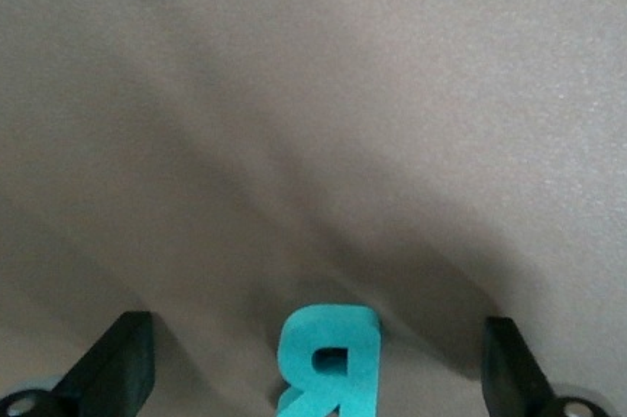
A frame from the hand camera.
gripper opening for the blue letter: 0.9 inches.
the blue letter camera distance: 5.4 inches.
